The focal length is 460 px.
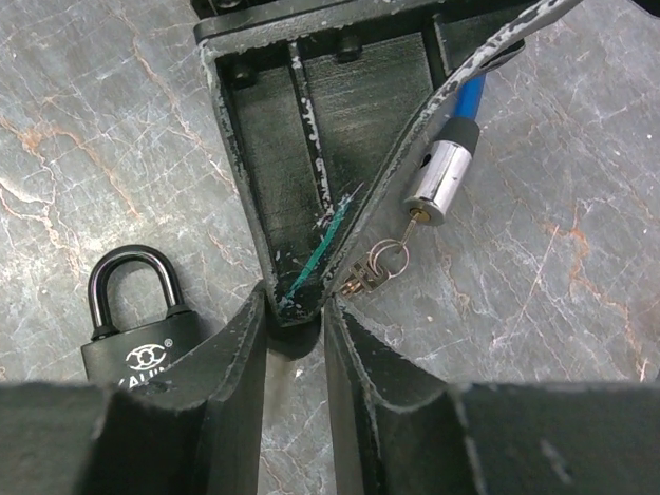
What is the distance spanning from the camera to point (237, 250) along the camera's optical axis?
23.4cm

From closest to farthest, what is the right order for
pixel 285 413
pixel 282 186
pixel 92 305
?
pixel 282 186
pixel 92 305
pixel 285 413

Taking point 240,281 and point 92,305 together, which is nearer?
point 92,305

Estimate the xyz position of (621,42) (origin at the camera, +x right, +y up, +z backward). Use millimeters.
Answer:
(190, 134, -309)

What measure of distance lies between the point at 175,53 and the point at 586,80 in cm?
25.3

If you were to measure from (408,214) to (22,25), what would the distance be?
0.232 meters

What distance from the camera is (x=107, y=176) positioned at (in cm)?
22.8

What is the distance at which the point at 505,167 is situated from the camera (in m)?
0.274

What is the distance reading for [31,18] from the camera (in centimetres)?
23.6

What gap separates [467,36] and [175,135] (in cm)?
16.6

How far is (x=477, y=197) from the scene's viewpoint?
267 mm

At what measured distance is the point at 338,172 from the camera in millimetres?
130

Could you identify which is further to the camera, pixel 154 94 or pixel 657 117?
pixel 657 117

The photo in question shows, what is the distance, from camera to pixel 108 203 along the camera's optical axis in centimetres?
22.5

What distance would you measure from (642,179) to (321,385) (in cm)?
23.4

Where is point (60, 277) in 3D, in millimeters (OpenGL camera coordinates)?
(-132, -14, -214)

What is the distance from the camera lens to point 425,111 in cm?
12.4

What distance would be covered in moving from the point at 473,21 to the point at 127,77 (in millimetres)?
191

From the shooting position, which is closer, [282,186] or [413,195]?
[282,186]

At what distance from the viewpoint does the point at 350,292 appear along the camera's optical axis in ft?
0.783

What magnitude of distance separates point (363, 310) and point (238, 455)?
0.157 metres

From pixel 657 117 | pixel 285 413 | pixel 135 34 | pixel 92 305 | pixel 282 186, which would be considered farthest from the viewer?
pixel 657 117

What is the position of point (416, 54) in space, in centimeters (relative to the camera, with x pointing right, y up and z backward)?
(2.4, 5.3, -12.7)
